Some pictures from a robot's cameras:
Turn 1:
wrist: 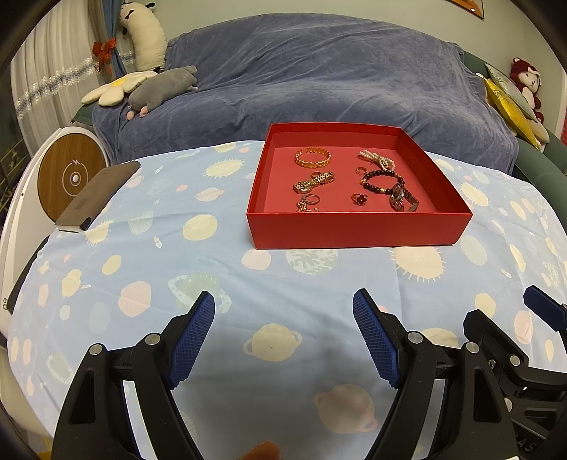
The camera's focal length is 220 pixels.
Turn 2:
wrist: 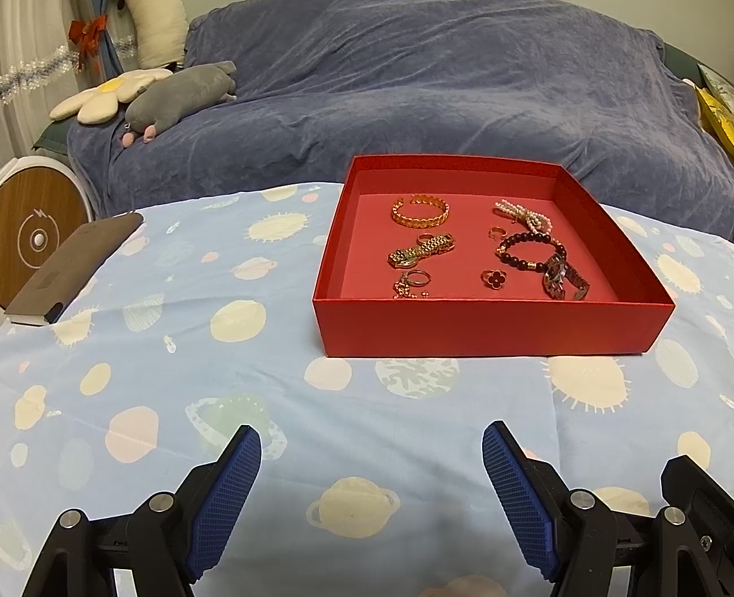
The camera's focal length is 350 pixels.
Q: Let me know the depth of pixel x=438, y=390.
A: around 7.8 inches
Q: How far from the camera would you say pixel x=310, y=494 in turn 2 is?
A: around 6.1 inches
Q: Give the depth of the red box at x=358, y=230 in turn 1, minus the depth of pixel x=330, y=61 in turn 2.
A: -32.1 inches
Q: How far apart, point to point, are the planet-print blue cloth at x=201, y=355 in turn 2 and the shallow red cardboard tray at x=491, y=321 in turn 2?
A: around 7.7 inches
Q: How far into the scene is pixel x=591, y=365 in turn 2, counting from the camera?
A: around 8.0 inches
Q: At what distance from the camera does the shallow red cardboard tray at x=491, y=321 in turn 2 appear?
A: around 7.6 inches
